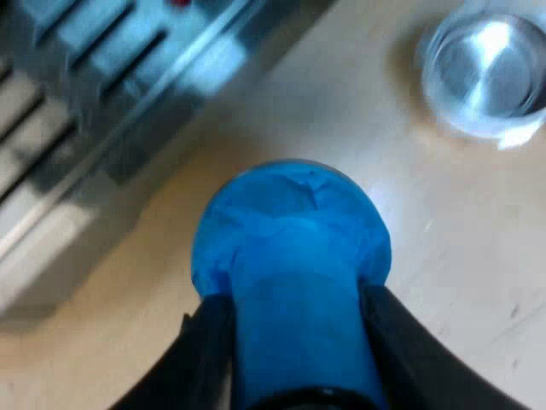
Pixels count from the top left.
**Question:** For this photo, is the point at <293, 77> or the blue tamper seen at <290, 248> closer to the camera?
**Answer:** The blue tamper seen at <290, 248> sits closer.

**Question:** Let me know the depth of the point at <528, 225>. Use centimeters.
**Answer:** I'd estimate 25.6 cm.

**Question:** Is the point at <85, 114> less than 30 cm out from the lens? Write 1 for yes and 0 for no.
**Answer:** 1

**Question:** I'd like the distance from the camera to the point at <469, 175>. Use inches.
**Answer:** It's about 10.0 in away.

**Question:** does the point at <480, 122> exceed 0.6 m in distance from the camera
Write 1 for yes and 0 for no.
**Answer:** 0

